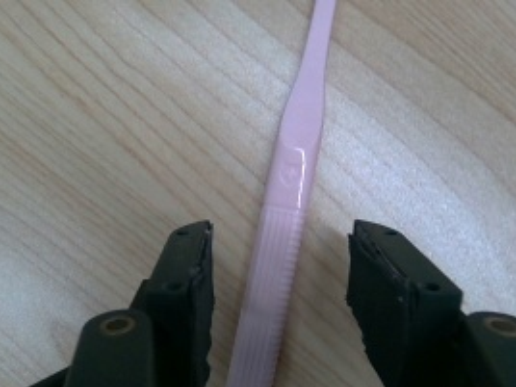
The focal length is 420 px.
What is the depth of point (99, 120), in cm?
12.9
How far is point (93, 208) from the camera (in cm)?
12.8
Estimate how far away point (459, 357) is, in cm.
6.9
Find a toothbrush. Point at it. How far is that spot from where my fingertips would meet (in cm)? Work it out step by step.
Where the fingertips would meet: at (278, 255), depth ≈ 11.2 cm
Toothbrush: at (262, 322), depth ≈ 12.2 cm
Forward = object depth - fingertip depth = 12.2 - 11.2 = 1.0 cm
Right of the fingertips ≈ -0.4 cm
Down from the fingertips ≈ 2.0 cm
Straight-line distance = sqrt(forward^2 + right^2 + down^2) = sqrt(1.0^2 + (-0.4)^2 + 2.0^2) = 2.3 cm
